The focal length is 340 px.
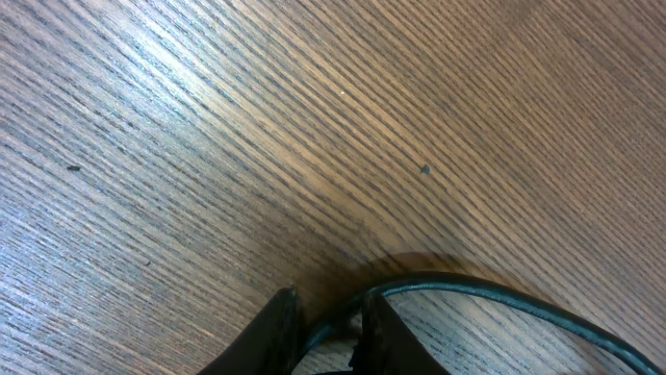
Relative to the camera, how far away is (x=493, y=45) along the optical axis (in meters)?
0.105

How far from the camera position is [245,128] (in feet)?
0.304

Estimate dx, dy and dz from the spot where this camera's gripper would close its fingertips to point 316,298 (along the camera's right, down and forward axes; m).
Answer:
(-0.004, -0.001, 0.004)

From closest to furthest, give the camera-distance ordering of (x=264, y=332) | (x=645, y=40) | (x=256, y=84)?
(x=264, y=332), (x=256, y=84), (x=645, y=40)

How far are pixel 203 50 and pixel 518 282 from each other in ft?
0.393

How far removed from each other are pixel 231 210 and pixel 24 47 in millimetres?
64

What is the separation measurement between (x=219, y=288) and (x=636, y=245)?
0.142m

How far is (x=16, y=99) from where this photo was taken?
83mm

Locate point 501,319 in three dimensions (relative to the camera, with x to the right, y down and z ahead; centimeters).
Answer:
(5.5, 4.3, 11.1)

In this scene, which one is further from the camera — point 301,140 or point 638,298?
point 638,298

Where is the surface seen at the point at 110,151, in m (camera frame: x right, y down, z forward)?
(-0.058, -0.010, 0.087)

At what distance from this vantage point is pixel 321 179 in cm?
9.7

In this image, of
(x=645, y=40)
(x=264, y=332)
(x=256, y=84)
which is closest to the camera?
(x=264, y=332)

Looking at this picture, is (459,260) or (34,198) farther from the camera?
(459,260)

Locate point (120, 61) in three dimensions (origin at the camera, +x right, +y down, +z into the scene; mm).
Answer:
(-55, -33, 86)

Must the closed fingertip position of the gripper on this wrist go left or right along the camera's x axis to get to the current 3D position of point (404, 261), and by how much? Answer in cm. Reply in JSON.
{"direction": "right", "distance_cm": 2.3}

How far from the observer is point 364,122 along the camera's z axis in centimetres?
9.9

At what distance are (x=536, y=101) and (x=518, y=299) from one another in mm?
64

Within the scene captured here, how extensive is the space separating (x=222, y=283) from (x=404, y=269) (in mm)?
54

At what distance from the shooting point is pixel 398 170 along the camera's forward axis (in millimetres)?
101

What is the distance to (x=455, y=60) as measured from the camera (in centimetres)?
10.3

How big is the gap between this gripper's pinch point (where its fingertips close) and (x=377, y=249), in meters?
0.022

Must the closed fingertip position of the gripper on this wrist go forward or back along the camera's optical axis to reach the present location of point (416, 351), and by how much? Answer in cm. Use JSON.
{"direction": "back", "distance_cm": 3.3}

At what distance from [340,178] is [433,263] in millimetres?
40

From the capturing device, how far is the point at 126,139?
0.087 m

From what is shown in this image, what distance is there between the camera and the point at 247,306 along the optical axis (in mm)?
96

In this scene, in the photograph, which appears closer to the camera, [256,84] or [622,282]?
[256,84]
